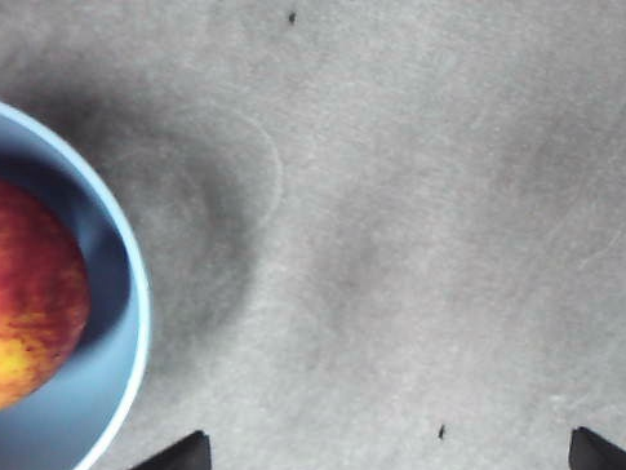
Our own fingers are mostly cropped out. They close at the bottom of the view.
Operator: Along the approach axis only, how far from the fingertips to the bowl at (32, 448)?
Robot: 0.050 m forward.
Operator: How do I reposition the tool tip sideways and up or down so it's aimed at the apple at (29, 306)?
Robot: That's 0.094 m left and 0.018 m up.
Operator: Robot self-check: advance 0.082 m in gripper direction; still short of the apple at (29, 306)?
Robot: no
Operator: Lateral offset direction of the bowl at (32, 448) relative to the TCP: left or right?
Robot: The answer is left.
